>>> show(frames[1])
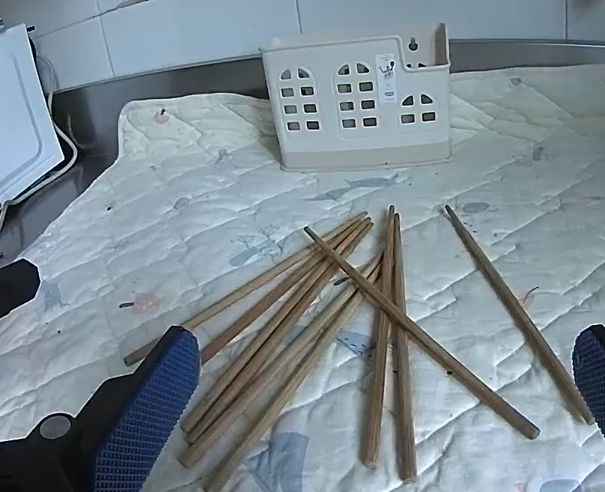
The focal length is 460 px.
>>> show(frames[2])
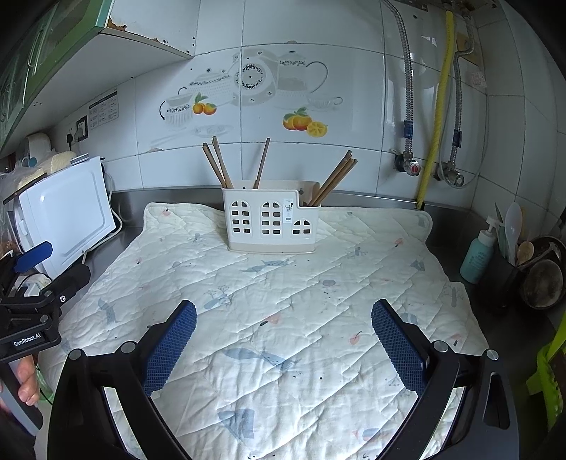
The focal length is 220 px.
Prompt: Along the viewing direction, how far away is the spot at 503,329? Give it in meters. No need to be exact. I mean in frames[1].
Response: about 0.27 m

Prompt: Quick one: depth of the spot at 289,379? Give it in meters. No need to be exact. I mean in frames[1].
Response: about 0.28 m

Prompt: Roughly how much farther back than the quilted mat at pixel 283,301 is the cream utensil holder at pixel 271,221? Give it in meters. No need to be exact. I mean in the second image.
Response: about 0.09 m

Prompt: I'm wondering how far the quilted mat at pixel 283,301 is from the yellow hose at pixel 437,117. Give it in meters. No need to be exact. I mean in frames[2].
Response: about 0.51 m

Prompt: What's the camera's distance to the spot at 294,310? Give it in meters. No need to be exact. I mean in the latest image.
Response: about 0.33 m

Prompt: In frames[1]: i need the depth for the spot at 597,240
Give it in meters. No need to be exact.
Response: about 0.31 m

